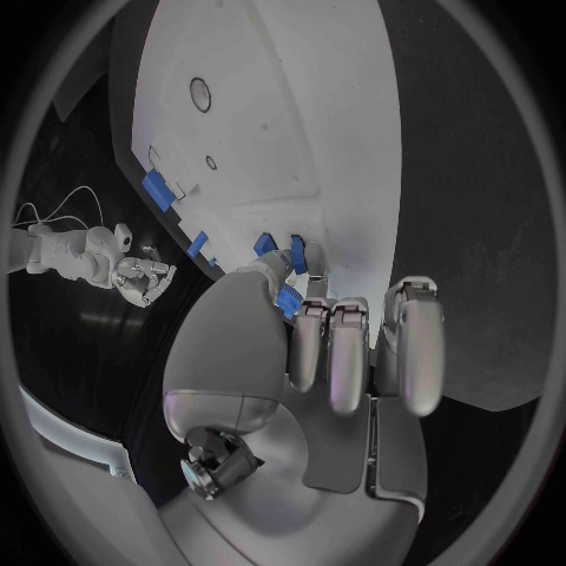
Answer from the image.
Check whether the distance from the camera to the board near (x=283, y=106) is below 5 in. True or false?
True.
Check whether the distance from the camera to the point at (x=196, y=164) is below 3.2 in. True or false?
False.
Check whether the distance from the camera to the point at (x=231, y=143) is below 1.7 in. True or false?
False.
